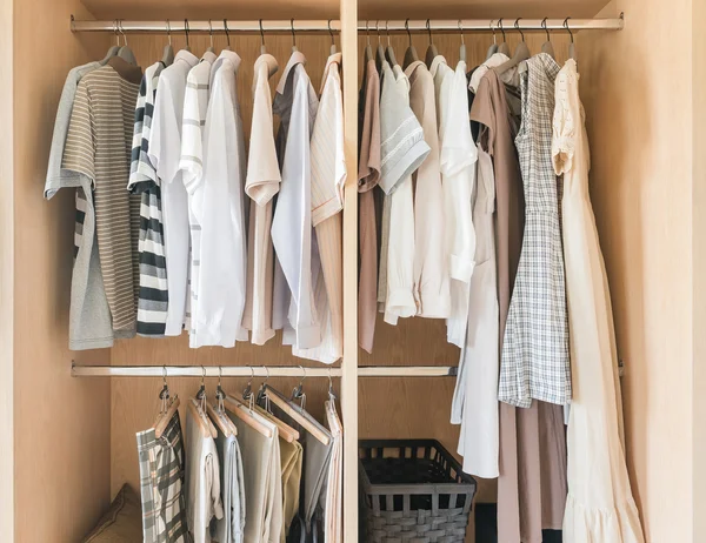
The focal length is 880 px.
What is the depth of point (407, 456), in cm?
270.0
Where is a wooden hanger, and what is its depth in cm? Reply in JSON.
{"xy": [297, 415], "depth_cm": 233.5}
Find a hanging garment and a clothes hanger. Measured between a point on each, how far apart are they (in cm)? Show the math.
Hanging garment: pixel (537, 261), depth ≈ 222.9 cm
Clothes hanger: pixel (165, 407), depth ≈ 241.3 cm
Offset across the image ≈ 106.1 cm
Depth offset = 241.3 − 222.9 = 18.4 cm
Total distance = √(offset across the image² + depth offset²) = √(106.1² + 18.4²) = 107.7 cm
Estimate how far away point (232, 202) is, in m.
2.178
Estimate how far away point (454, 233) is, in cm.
224.9
